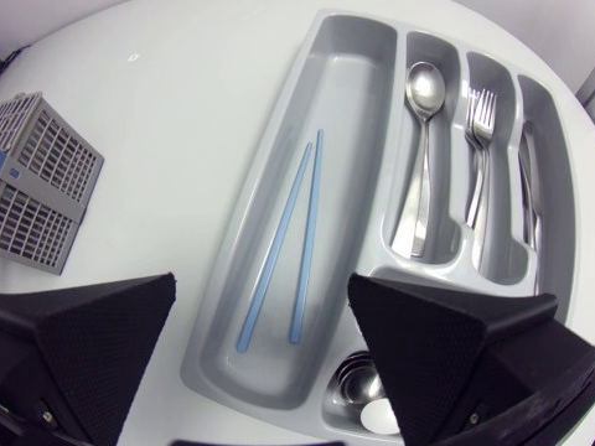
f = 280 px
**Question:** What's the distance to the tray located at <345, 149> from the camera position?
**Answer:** ~23.8 cm

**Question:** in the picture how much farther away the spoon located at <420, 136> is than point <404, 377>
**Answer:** ~16.1 cm

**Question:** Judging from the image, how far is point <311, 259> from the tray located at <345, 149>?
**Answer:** ~10.1 cm

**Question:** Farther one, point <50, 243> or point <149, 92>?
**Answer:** Point <149, 92>

